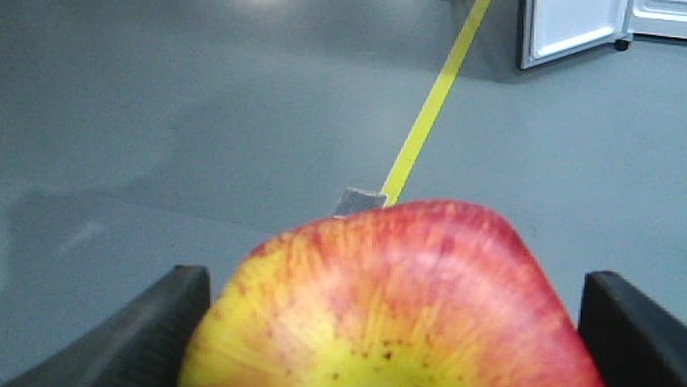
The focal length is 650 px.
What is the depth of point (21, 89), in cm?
226.5
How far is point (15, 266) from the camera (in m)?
1.688
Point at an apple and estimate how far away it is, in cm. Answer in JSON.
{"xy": [393, 349], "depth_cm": 9.7}
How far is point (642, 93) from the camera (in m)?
1.961
